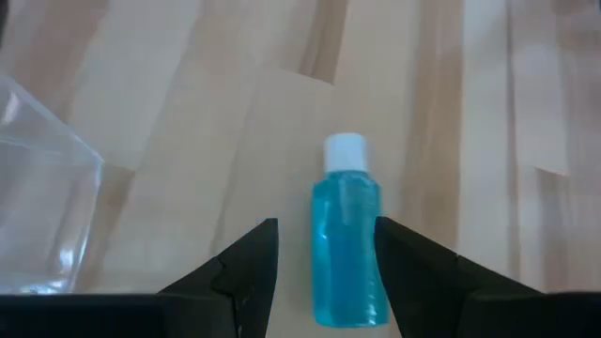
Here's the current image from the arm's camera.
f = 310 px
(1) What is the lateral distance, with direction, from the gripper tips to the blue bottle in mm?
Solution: 10 millimeters right.
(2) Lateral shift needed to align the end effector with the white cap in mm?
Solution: 11 millimeters right.
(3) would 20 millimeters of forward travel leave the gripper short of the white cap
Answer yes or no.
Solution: Yes.
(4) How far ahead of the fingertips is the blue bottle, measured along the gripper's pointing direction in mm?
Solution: Roughly 7 millimeters.
